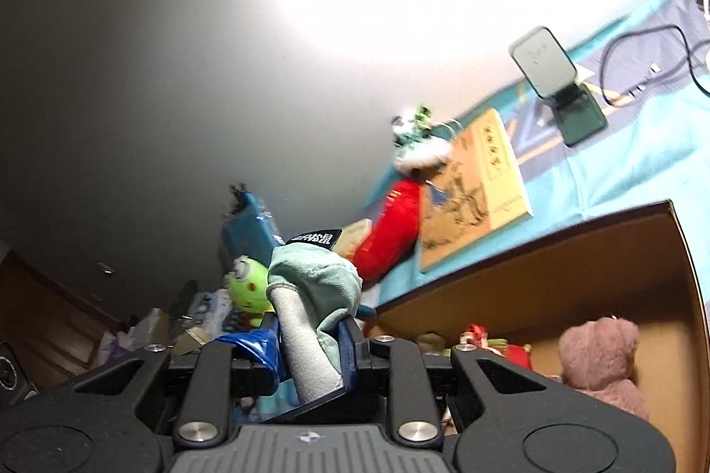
Question: Before I go further, how long is the red chili plush seen at (395,231)?
Answer: about 19.2 cm

Question: how wide would u say the red chili plush seen at (395,231) is
Answer: about 7.1 cm

Question: What's the camera depth reading for the brown box?
Answer: about 21.2 cm

Question: How far off is the red chili plush seen at (395,231) from whoever took this picture?
Answer: about 56.8 cm

Question: need distance the red chili plush seen at (395,231) to the brown box seen at (627,265)
Answer: about 37.5 cm

